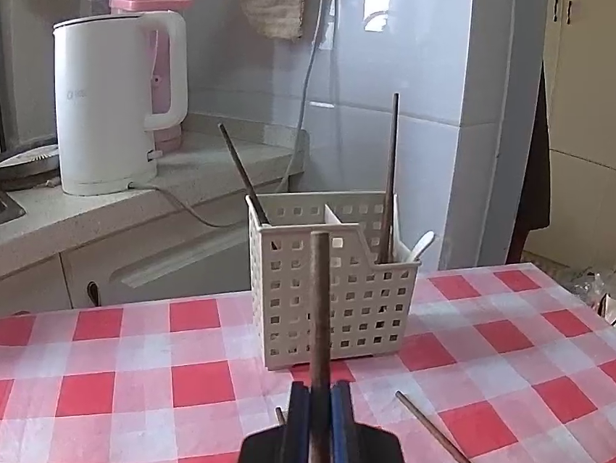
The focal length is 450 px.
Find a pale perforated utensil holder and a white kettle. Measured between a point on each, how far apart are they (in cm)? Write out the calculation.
Pale perforated utensil holder: at (368, 294), depth ≈ 40.3 cm
White kettle: at (103, 55), depth ≈ 47.5 cm
Difference in the image plane ≈ 44.6 cm
Depth difference = 47.5 - 40.3 = 7.2 cm
Straight-line distance = sqrt(difference in the image plane^2 + depth difference^2) = sqrt(44.6^2 + 7.2^2) = 45.2 cm
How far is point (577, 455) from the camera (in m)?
0.329
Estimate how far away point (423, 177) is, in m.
0.661
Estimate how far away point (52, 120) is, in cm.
77.2
